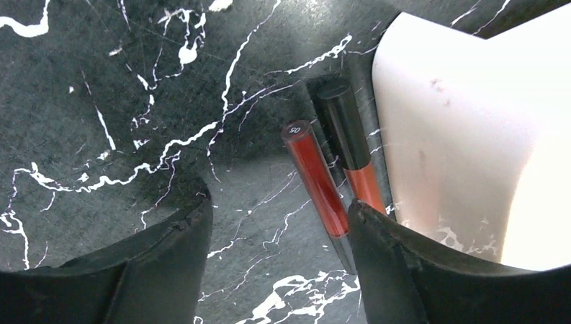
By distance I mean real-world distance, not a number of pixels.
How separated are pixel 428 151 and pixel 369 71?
0.043 m

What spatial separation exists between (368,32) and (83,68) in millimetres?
103

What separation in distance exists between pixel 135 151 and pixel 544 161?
0.132 meters

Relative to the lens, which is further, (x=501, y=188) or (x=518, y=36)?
(x=518, y=36)

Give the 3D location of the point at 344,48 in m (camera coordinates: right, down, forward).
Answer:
(0.023, -0.043, 0.120)

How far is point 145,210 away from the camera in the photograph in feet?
0.475

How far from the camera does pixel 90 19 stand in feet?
0.324

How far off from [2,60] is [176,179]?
7.1cm

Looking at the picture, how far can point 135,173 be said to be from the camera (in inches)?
5.23

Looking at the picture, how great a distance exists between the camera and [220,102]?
0.122 meters

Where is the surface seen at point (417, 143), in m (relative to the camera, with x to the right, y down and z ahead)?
(0.047, -0.006, 0.110)

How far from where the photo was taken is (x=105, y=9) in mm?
98

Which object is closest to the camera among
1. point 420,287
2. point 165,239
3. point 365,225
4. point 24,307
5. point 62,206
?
point 24,307

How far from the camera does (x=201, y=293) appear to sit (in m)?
0.186

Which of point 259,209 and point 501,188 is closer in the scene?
point 501,188

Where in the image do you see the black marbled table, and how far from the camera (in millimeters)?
[92, 99], 113 millimeters

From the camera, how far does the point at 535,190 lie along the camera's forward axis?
68mm

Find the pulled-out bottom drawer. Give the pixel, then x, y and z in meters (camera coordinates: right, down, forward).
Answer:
(459, 136), at (0.046, -0.007, 0.083)

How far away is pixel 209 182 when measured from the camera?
0.142 m
